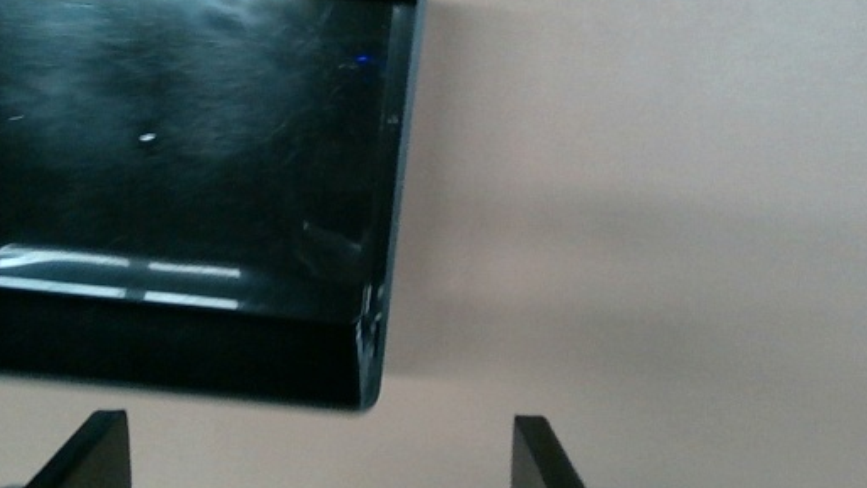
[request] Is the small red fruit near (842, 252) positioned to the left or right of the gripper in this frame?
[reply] Not in this picture.
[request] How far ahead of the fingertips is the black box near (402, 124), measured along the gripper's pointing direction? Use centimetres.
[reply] About 18 centimetres.
